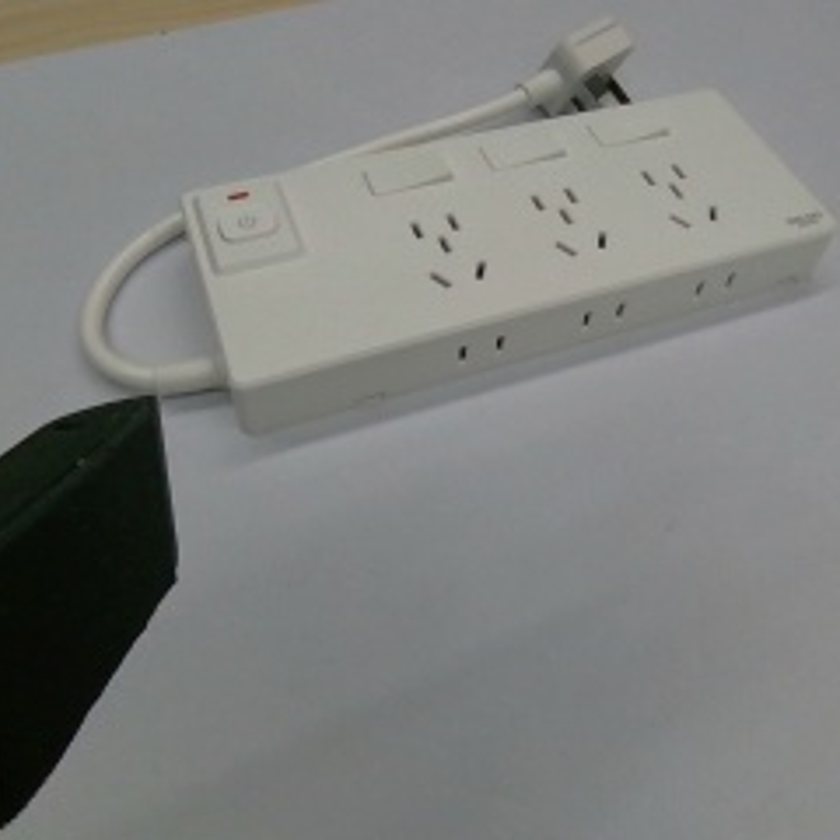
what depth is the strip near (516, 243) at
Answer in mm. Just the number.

251

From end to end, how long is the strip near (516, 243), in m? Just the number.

0.251

